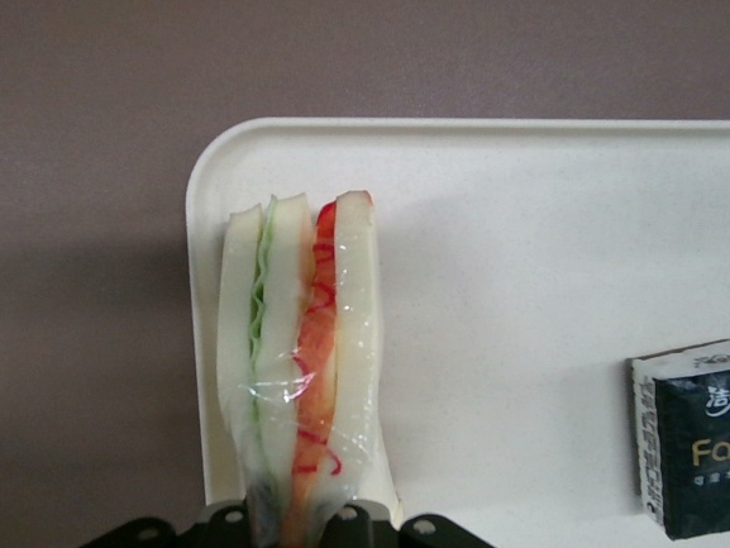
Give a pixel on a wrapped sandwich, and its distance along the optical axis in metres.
<301, 358>, 0.127 m
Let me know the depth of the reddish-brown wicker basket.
not in this picture
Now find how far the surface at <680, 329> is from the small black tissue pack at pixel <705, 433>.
0.046 m
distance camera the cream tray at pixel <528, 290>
0.210 m
